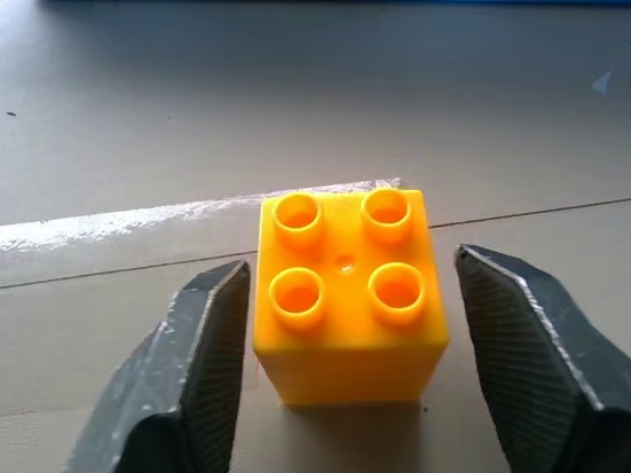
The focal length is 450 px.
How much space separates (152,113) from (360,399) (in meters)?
0.12

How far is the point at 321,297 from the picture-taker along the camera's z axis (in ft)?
0.26

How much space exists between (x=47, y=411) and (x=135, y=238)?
2.00 inches

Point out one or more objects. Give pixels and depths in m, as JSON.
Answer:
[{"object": "small yellow plastic brick", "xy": [348, 296], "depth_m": 0.083}]

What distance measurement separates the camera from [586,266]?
11.8cm

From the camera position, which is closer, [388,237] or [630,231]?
[388,237]

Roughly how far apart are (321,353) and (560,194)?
3.71 inches

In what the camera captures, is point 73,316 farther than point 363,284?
Yes

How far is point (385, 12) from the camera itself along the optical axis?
0.19m

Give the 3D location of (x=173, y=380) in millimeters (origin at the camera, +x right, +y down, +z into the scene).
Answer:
(-20, 20, 62)

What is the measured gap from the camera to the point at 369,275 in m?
0.09

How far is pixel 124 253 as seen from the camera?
130mm

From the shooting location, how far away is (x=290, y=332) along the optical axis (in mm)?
78

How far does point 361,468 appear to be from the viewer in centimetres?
9.5

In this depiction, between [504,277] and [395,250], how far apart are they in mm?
21

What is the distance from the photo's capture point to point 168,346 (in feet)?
0.23

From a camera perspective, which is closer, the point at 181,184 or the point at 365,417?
the point at 365,417

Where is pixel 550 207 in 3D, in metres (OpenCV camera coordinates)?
(0.068, -0.008, 0.130)
